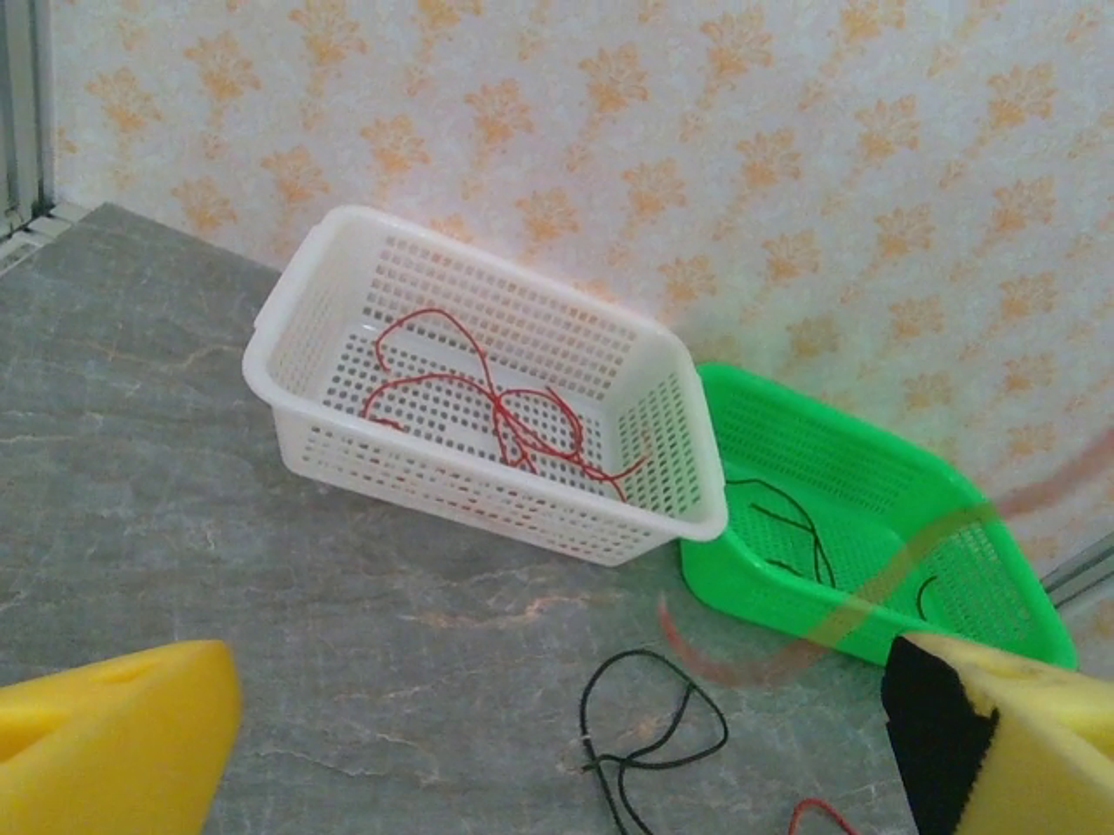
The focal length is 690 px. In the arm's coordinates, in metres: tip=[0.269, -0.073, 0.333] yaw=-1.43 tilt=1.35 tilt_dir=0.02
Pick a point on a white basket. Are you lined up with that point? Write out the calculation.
White basket: pixel (700, 519)
Spot straight below the gripper: below the image
Error right in the image ≈ 0.217 m
Error up in the image ≈ 0.278 m
Image right, in the arm's axes = (cos(yaw), sin(yaw)) = (cos(-1.43), sin(-1.43)) = (0.140, -0.990)
Image up, in the arm's axes = (-sin(yaw), cos(yaw)) = (0.990, 0.140)
Move = error right × image right + error up × image up = 0.217 × (0.140, -0.990) + 0.278 × (0.990, 0.140) = (0.306, -0.176) m
New position = tip + move = (0.269, -0.073) + (0.306, -0.176) = (0.575, -0.249) m
Length of the move = √(0.306² + (-0.176)²) = 0.353 m
Lined up (within 0.02 m)? 0.353 ≥ 0.02, so no
